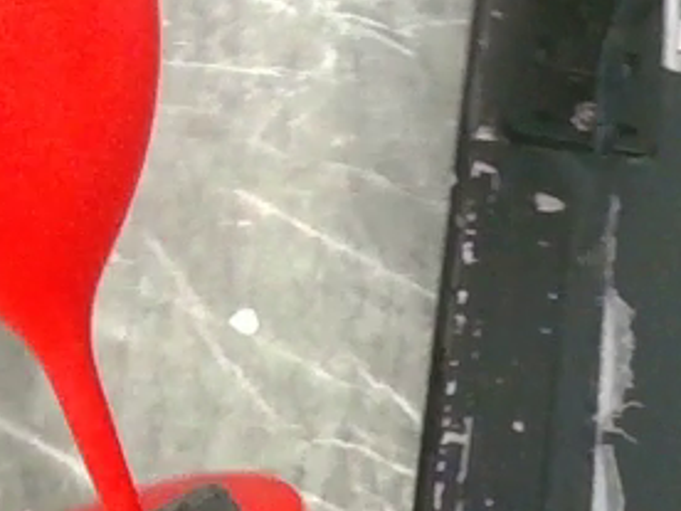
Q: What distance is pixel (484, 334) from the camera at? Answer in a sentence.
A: From the lens, pixel (484, 334) is about 42.0 centimetres away.
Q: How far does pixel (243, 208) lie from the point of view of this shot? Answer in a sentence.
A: Pixel (243, 208) sits 44.7 centimetres from the camera.
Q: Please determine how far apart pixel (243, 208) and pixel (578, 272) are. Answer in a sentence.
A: As the crow flies, pixel (243, 208) to pixel (578, 272) is 13.8 centimetres.
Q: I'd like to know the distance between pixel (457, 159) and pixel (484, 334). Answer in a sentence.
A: Measured in 3D, the distance from pixel (457, 159) to pixel (484, 334) is 8.5 centimetres.
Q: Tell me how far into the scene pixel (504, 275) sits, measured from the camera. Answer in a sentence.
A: The distance from the camera to pixel (504, 275) is 43.2 centimetres.
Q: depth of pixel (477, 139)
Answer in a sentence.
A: From where the picture was taken, pixel (477, 139) is about 46.2 centimetres away.
